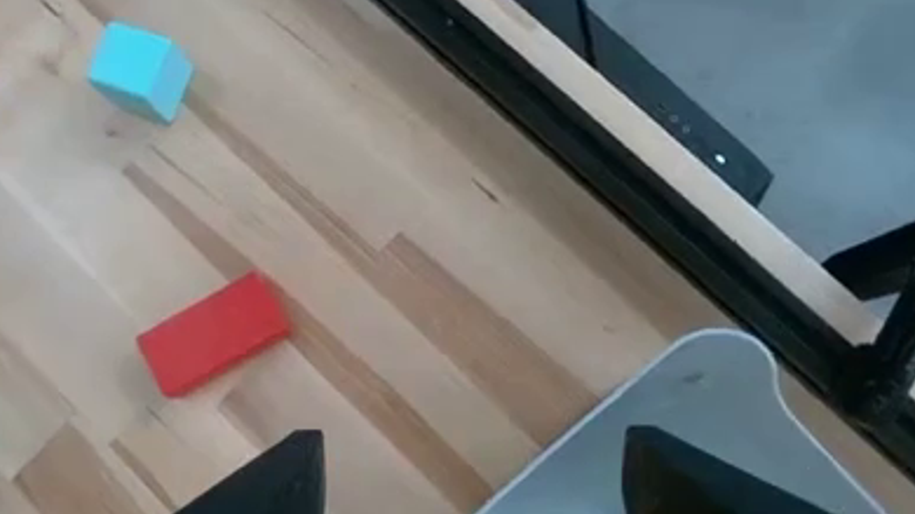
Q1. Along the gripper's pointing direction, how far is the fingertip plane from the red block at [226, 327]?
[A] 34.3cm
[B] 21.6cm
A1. B

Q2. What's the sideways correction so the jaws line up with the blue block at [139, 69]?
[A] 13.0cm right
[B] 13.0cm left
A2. B

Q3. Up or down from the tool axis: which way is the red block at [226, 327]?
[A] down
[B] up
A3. A

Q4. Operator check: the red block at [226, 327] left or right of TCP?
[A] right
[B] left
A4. B

